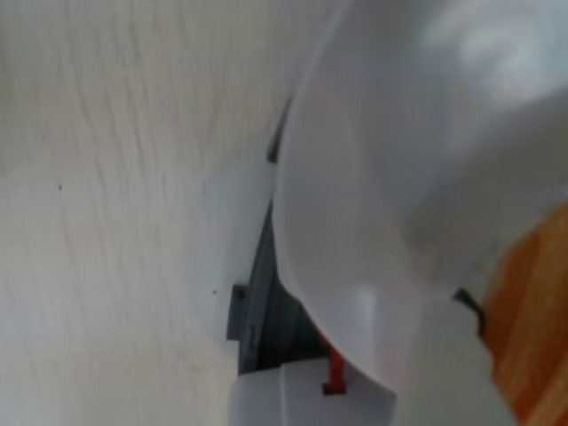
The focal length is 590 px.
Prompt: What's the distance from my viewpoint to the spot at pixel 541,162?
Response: ~204 mm

